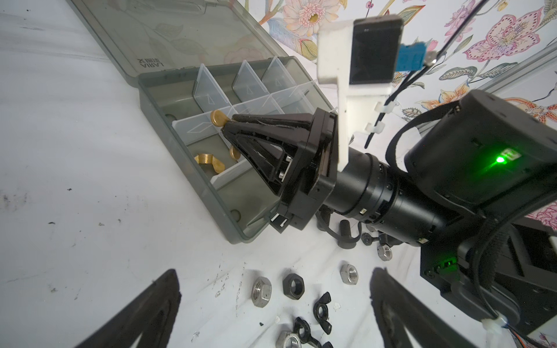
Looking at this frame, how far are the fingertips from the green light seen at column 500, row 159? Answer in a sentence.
The distance separating the green light seen at column 500, row 159 from the fingertips is 5.6 in.
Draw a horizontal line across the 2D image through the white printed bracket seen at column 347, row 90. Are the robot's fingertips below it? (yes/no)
Yes.
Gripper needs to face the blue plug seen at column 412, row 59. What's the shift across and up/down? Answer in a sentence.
Centering the claw on the blue plug seen at column 412, row 59 means moving it 3.3 in right and 3.6 in up.
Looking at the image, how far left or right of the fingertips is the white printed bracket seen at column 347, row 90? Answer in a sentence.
The left/right displacement of the white printed bracket seen at column 347, row 90 relative to the tool tip is 1.8 in right.
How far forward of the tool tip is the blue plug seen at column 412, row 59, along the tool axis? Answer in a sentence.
Moving straight along its axis, the tool tip reaches the level of the blue plug seen at column 412, row 59 after 2.8 in.
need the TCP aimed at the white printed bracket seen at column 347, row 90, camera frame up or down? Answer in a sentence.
In the camera picture, the vertical way to aim at the white printed bracket seen at column 347, row 90 is up.
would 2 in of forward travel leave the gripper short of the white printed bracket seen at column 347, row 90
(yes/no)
yes
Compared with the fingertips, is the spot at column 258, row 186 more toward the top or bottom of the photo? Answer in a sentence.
The spot at column 258, row 186 is closer to the top edge than the fingertips.
